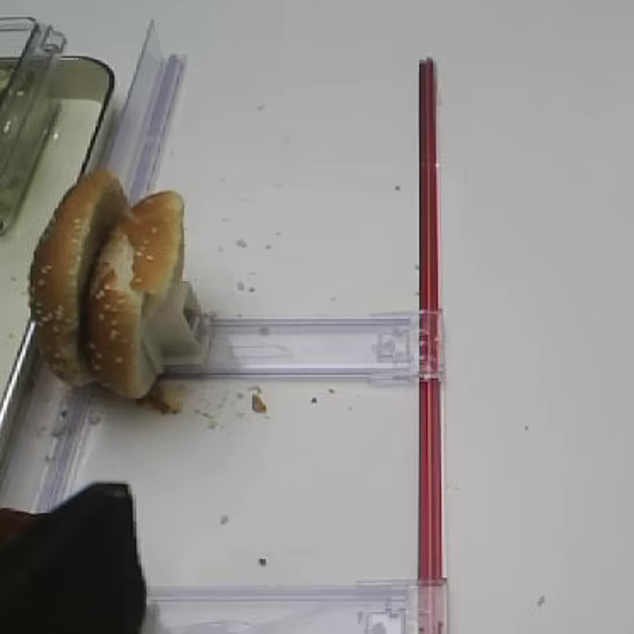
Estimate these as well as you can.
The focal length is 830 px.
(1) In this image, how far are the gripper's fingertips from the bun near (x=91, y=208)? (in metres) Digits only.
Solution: 0.268
